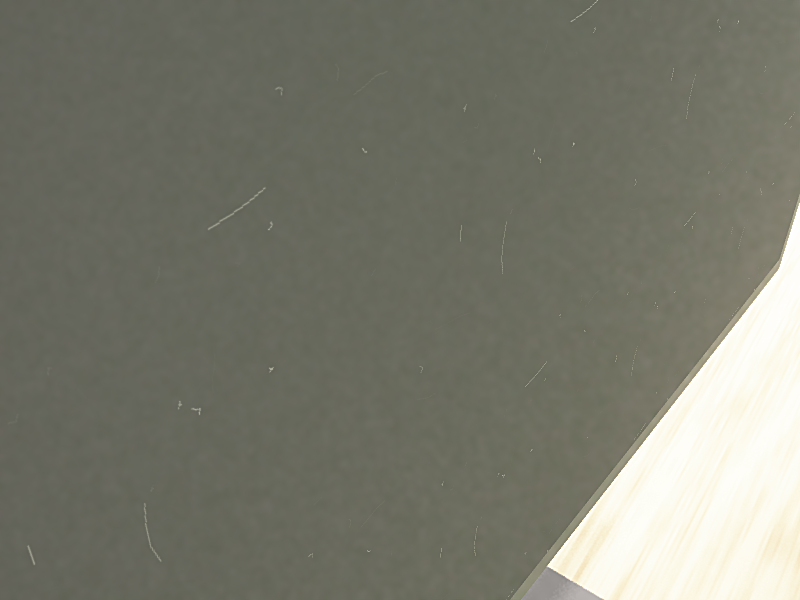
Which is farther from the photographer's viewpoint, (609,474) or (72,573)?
(609,474)

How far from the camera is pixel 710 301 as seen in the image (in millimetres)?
381

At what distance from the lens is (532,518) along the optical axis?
11.61 inches

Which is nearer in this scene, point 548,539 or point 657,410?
point 548,539

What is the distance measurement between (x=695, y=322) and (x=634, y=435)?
5.2 centimetres

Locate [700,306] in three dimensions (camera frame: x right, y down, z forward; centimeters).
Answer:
(11.8, 0.3, 37.0)

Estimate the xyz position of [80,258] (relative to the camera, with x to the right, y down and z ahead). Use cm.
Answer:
(-3.7, -0.5, 10.9)

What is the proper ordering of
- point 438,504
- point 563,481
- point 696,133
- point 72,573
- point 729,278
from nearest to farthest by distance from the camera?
point 72,573 < point 438,504 < point 696,133 < point 563,481 < point 729,278

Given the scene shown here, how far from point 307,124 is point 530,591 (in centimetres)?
34.1

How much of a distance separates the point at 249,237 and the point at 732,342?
51.0cm

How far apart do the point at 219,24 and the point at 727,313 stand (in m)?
0.350

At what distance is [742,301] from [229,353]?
13.73 inches

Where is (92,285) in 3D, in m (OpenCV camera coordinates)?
(-0.036, -0.002, 0.112)

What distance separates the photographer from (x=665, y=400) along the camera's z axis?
384mm

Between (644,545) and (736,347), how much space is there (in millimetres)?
176

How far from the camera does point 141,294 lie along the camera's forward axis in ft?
0.390

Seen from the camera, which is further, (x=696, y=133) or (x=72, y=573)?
(x=696, y=133)

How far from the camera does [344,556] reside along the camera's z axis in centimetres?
19.5

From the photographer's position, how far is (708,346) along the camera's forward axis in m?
0.412

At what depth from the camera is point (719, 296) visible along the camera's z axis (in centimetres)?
39.1

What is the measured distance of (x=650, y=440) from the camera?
518mm

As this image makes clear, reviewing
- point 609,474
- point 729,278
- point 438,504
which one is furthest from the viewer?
point 729,278

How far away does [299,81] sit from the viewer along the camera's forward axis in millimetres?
128
